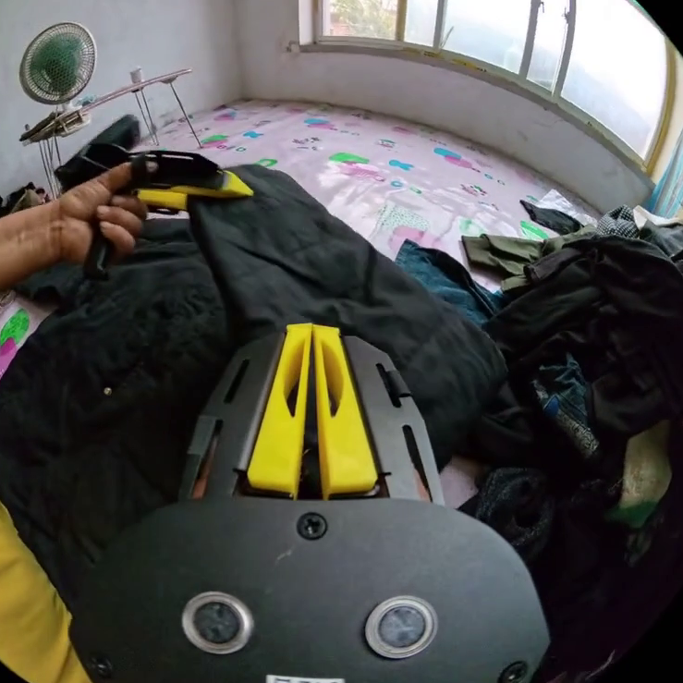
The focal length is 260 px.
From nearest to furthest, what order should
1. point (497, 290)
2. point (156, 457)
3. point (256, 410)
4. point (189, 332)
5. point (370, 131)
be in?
point (256, 410)
point (156, 457)
point (189, 332)
point (497, 290)
point (370, 131)

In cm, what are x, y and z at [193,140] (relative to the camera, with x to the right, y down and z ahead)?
(-74.0, -105.1, 94.6)

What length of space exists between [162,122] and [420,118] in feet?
5.81

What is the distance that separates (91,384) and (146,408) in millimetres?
128

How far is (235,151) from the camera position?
2.758 ft

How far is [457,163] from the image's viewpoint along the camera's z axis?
97.6cm

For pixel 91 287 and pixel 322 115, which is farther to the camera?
pixel 322 115

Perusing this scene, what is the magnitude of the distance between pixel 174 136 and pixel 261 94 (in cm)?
102.3

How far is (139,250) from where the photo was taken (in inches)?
16.72

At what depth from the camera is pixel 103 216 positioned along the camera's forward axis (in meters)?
0.14

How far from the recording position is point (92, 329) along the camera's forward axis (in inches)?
12.99

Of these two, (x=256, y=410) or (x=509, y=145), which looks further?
(x=509, y=145)

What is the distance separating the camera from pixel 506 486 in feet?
0.92

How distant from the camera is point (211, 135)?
978mm

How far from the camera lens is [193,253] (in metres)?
0.44

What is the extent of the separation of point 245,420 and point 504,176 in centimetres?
151.1

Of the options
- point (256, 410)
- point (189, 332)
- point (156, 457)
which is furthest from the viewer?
point (189, 332)

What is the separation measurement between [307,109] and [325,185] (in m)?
1.23

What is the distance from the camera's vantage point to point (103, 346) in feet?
1.06

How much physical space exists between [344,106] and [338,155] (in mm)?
1125

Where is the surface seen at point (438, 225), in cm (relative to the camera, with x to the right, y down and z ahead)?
(27.5, -31.3, 64.9)

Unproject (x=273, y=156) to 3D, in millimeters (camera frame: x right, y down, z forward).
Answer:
(-243, -705, 811)

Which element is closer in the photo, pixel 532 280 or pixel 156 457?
pixel 156 457
